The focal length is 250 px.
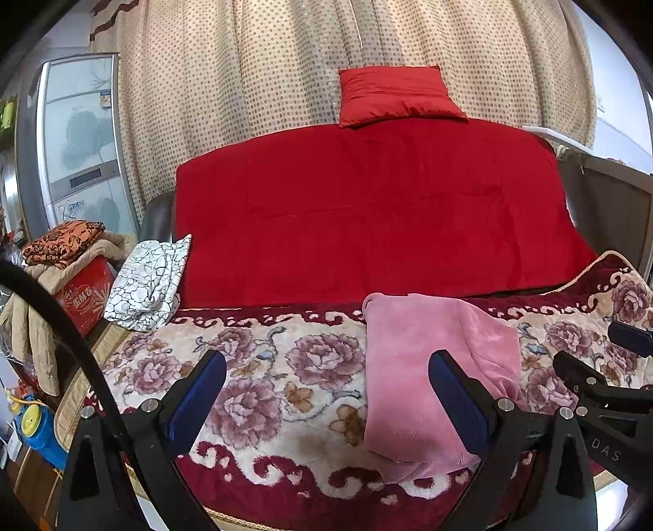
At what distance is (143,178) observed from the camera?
3.090 ft

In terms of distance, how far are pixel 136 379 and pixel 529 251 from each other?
3.366ft

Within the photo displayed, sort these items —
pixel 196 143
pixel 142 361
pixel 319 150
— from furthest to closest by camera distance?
pixel 196 143 > pixel 319 150 > pixel 142 361

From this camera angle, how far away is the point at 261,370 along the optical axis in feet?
1.371

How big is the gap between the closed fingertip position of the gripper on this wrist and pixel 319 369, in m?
0.309

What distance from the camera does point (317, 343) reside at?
0.470 meters

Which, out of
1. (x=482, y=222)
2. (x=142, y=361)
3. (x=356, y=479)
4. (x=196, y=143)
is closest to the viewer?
(x=356, y=479)

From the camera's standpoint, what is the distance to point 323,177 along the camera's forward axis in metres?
0.659

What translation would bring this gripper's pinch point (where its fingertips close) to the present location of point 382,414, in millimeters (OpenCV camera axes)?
(64, 114, 117)

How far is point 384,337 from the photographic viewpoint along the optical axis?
0.360 m

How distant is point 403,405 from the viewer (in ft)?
0.807

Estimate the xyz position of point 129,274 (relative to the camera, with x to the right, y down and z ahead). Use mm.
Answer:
(-619, -22, 615)

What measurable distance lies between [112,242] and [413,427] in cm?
99.0

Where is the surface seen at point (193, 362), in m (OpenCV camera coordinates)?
(-0.282, 0.174, 0.463)

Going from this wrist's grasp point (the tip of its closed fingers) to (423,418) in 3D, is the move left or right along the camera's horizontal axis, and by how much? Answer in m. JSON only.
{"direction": "right", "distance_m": 0.103}

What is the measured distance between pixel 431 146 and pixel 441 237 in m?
0.269

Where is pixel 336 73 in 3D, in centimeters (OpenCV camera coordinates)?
(4.5, -82.6, 74.2)

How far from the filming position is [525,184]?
1.731ft

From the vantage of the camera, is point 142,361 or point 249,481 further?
point 142,361

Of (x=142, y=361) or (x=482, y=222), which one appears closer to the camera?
(x=142, y=361)

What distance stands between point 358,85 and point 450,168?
17.95 inches

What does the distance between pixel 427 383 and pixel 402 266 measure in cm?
38.1

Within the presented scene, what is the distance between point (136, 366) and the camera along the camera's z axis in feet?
1.459

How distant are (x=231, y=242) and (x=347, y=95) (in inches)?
25.31

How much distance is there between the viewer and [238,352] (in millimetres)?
477

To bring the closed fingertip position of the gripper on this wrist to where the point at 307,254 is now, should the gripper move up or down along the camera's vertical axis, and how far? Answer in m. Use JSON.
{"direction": "up", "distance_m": 0.105}

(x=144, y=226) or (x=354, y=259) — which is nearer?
(x=354, y=259)
